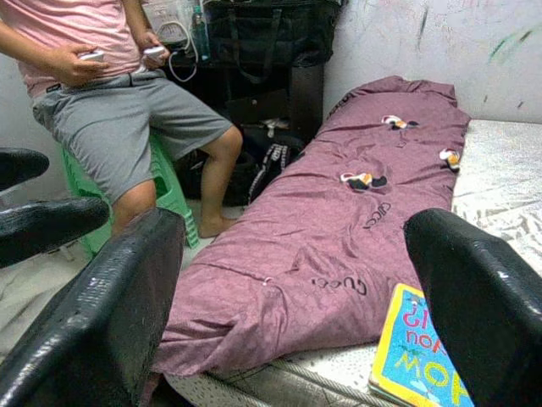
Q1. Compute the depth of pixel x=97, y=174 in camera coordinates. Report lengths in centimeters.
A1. 87.7cm.

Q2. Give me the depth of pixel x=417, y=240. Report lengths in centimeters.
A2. 9.8cm.

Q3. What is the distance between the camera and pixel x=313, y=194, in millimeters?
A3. 861mm.

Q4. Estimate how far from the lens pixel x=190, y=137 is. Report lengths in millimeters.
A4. 1140mm.

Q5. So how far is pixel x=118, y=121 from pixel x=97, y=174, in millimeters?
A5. 161mm.

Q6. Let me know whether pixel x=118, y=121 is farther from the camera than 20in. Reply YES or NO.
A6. YES.

